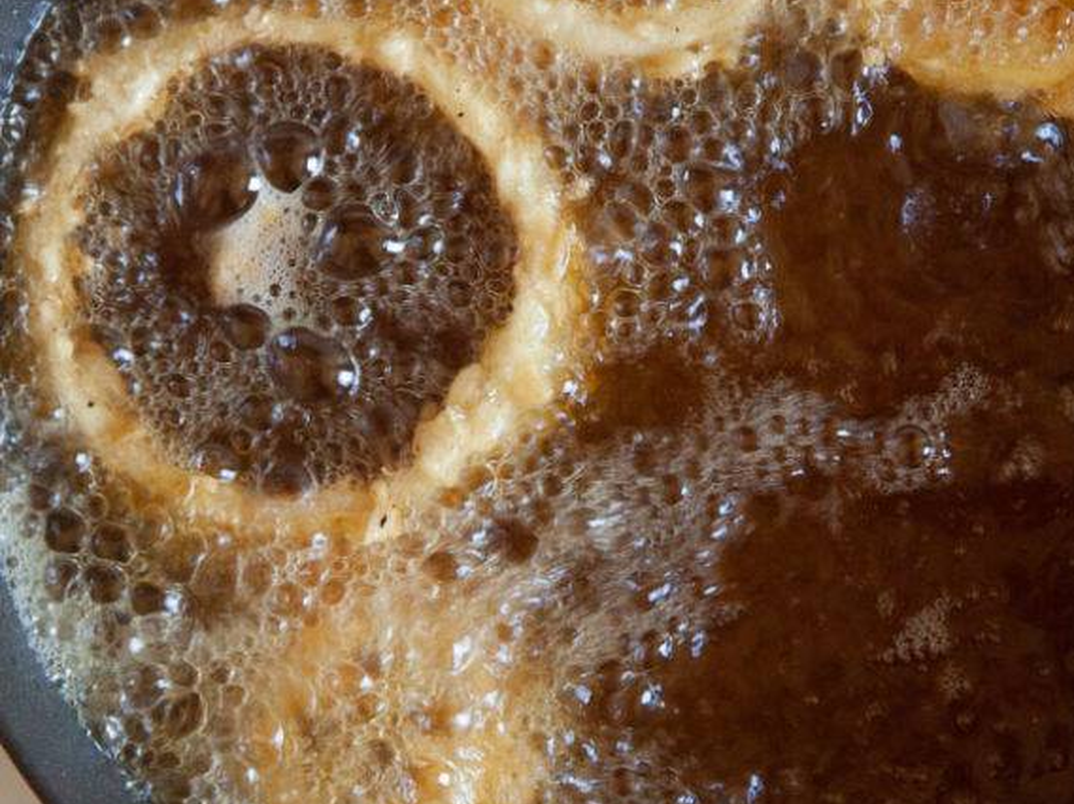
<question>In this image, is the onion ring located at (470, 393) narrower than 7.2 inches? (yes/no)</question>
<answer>Yes</answer>
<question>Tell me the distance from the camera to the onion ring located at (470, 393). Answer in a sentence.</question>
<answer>That's 18.7 inches.</answer>
